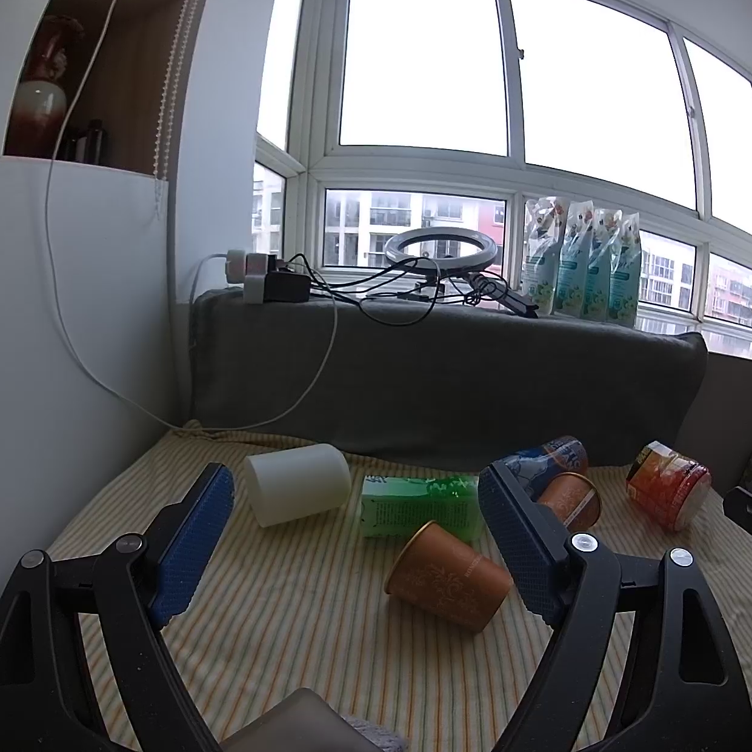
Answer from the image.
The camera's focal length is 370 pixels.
If my eyes are on the brown cup near <435, 572> and I'm where the camera is, should I glance left or right to spot the white cup near <297, 482>?
Left.
If a laser dot intended for the white cup near <297, 482> fell on the brown cup near <435, 572>, would the dot be off to the right or left of where it should be?
Right.
